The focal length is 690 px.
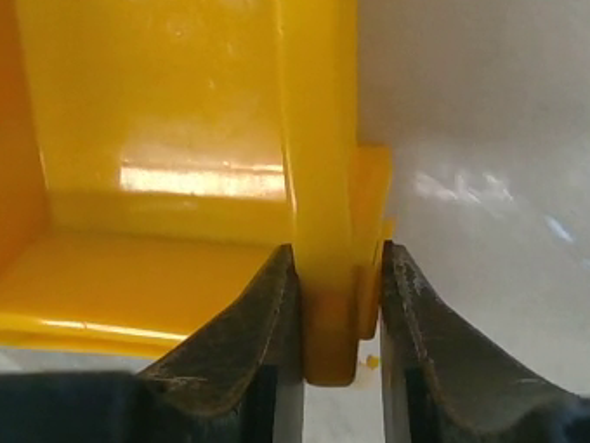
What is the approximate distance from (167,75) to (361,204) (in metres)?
0.082

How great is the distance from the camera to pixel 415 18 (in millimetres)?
171

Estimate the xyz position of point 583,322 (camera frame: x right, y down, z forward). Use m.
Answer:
(0.085, 0.030, 0.197)

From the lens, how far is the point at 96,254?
20.8 cm

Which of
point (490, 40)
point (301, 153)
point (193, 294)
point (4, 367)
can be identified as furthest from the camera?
point (4, 367)

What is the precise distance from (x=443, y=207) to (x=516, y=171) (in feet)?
0.075

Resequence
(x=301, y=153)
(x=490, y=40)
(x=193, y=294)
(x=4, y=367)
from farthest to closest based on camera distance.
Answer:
(x=4, y=367) → (x=193, y=294) → (x=490, y=40) → (x=301, y=153)

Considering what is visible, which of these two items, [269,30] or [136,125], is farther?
[136,125]

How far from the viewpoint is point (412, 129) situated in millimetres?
184

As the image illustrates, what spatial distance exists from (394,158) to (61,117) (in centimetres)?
10.0

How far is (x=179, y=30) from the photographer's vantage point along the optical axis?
18.6cm

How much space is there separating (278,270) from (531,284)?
10.1cm

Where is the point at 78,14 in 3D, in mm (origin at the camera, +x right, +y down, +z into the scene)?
(-60, -58, 192)

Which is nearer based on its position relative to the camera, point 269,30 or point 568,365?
point 269,30

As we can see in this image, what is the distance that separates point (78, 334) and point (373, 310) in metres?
0.086

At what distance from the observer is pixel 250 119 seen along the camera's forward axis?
0.192m

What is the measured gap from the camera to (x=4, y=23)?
0.192 metres

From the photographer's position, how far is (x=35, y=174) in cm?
21.3

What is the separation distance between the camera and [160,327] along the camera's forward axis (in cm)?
17.7

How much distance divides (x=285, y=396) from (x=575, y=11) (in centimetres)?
12.0

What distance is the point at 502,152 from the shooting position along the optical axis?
181mm

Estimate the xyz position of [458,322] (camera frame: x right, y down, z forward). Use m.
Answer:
(0.024, 0.014, 0.098)
